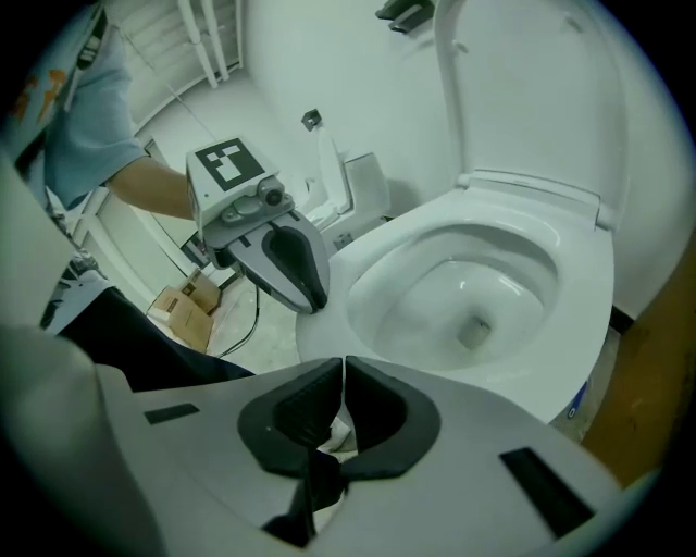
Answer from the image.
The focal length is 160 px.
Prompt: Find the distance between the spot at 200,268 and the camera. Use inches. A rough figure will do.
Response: ~82 inches

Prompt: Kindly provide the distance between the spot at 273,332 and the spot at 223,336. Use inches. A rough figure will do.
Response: ~28 inches

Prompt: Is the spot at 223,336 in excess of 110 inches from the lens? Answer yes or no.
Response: no

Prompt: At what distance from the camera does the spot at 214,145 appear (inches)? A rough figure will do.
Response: ~4 inches

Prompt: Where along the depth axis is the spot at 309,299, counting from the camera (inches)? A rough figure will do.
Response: ~6 inches

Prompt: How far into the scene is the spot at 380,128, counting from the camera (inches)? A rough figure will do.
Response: ~27 inches

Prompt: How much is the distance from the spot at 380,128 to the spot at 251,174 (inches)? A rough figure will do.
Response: ~37 inches

